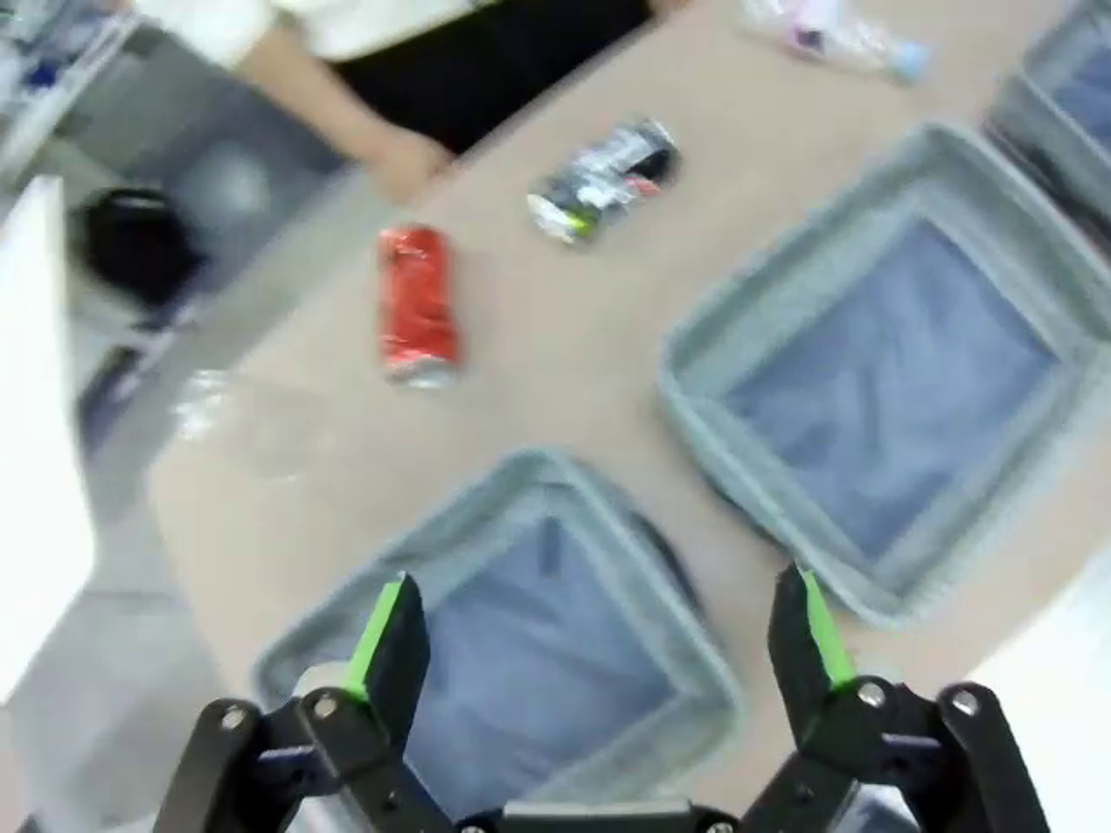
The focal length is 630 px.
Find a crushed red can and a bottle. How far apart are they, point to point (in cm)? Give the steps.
Crushed red can: pixel (419, 337), depth ≈ 45.9 cm
Bottle: pixel (820, 30), depth ≈ 42.0 cm
Gap across the image ≈ 41.5 cm
Depth gap = 45.9 - 42.0 = 3.9 cm
Distance = √(gap across the image² + depth gap²) = √(41.5² + 3.9²) = 41.7 cm
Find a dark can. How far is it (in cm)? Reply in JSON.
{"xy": [618, 172], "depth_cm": 44.8}
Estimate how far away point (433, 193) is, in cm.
53.8
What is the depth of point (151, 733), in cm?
151.4
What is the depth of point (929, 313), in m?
0.392
